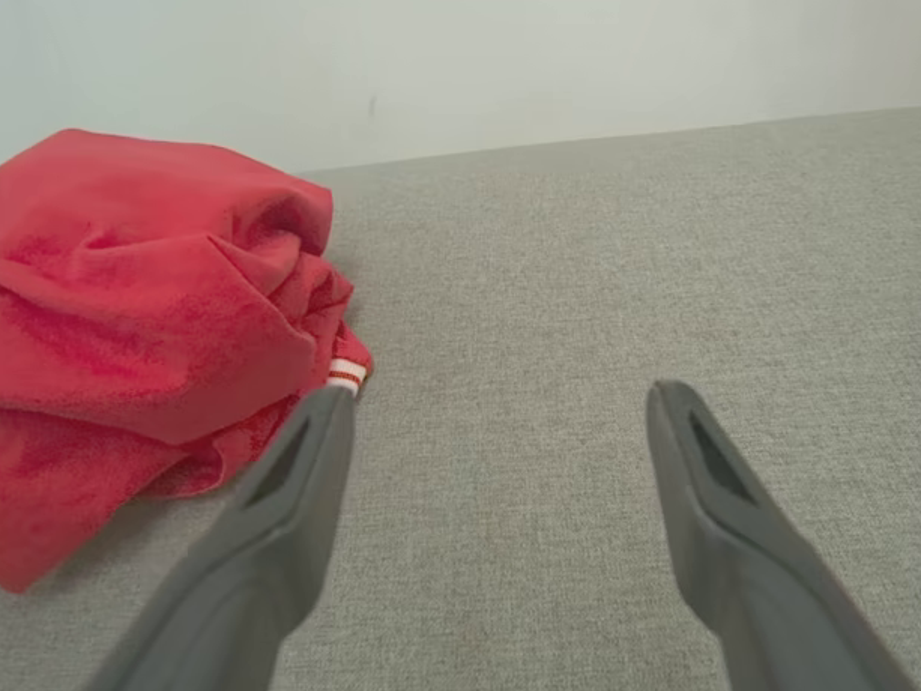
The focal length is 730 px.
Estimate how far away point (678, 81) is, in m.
0.612
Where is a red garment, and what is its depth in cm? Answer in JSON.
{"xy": [107, 311], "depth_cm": 19.2}
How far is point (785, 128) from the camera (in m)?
0.464
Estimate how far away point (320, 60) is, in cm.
60.6
